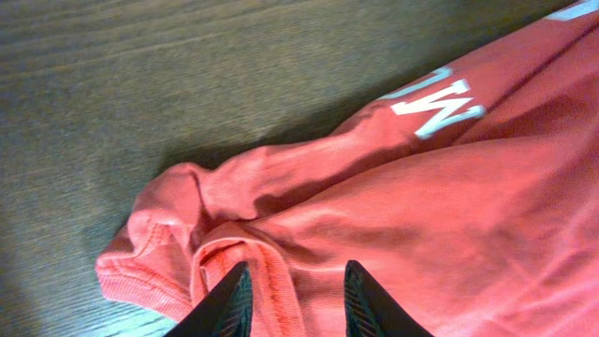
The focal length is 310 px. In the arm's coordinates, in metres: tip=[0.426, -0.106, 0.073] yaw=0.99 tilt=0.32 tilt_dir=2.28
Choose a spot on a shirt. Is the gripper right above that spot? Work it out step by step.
Shirt: pixel (421, 206)
Spot straight below the gripper: (287, 215)
Offset right in the picture ≈ 0.074 m
Offset up in the picture ≈ 0.003 m
Picture right, in the arm's axes = (cos(yaw), sin(yaw)) = (cos(0.99), sin(0.99)) = (0.549, 0.836)
Picture up, in the arm's axes = (-sin(yaw), cos(yaw)) = (-0.836, 0.549)
Move = offset right * picture right + offset up * picture up = 0.074 * (0.549, 0.836) + 0.003 * (-0.836, 0.549) = (0.038, 0.064) m
Goal = tip + move = (0.426, -0.106) + (0.038, 0.064) = (0.464, -0.042) m
Distance to move = sqrt(0.038^2 + 0.064^2) = 0.074 m
Lined up (within 0.02 m)? 0.074 >= 0.02, so no
